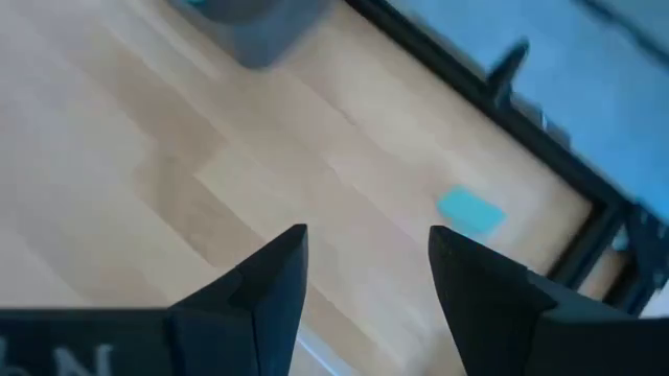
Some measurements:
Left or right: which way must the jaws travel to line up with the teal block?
right
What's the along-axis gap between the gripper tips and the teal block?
0.207 metres
